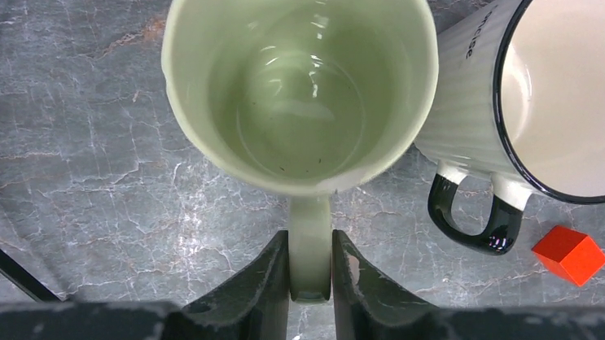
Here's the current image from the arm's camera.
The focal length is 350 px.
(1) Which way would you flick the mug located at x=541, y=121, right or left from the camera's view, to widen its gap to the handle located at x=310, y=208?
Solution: right
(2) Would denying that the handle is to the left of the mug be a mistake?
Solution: yes
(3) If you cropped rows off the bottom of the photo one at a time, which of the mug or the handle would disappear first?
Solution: the handle
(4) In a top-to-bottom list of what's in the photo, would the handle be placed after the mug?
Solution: yes
